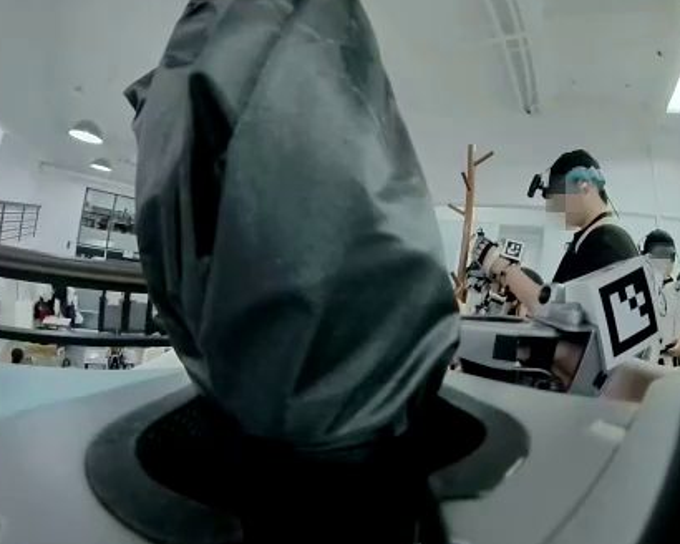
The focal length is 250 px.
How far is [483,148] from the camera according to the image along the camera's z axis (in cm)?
300.6

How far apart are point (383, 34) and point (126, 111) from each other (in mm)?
4565

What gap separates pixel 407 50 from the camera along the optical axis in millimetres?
2257

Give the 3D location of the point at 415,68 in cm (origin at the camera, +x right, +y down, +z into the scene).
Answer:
(102.4, -252.5, 254.0)

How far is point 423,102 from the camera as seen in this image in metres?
3.182

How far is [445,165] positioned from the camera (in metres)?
3.367

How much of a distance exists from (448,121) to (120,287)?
424.8 cm

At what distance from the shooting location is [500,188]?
291.3 cm

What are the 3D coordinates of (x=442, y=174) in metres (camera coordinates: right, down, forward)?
(1.520, -1.390, 3.411)

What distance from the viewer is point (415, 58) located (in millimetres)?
2365

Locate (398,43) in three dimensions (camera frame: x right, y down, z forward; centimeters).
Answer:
(74.7, -256.1, 217.4)

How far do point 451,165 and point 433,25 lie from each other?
1.875 m

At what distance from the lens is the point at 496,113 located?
2835mm

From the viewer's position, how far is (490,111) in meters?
2.884

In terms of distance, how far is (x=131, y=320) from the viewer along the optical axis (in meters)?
6.208

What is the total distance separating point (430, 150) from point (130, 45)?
4.543 m
